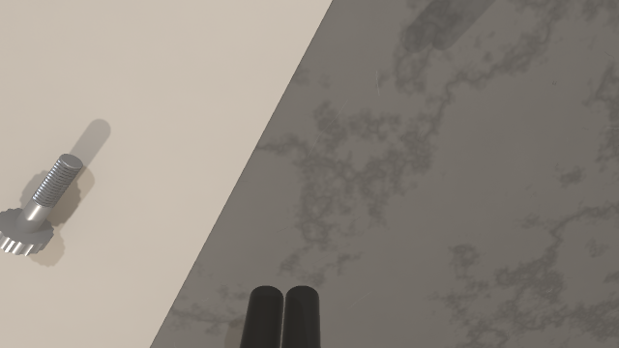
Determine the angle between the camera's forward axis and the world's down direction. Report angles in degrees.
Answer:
~23 deg.
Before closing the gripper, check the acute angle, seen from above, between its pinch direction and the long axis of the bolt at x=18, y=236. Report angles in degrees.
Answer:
~49 deg.
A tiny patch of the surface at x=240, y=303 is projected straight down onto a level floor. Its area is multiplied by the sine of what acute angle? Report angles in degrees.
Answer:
~90 deg.
